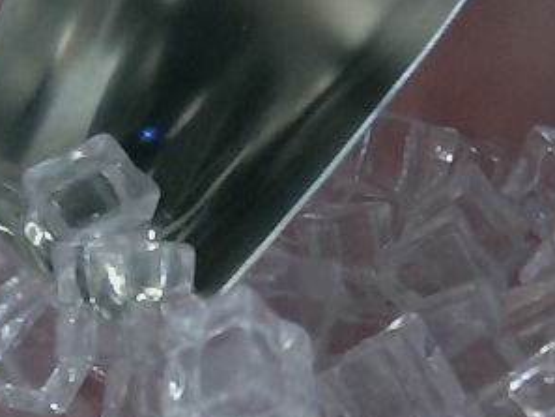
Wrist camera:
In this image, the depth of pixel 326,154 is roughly 7 inches.
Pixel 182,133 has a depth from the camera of 8 inches.
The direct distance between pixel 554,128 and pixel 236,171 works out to 4 inches.
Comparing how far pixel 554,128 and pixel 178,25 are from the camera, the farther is pixel 554,128.
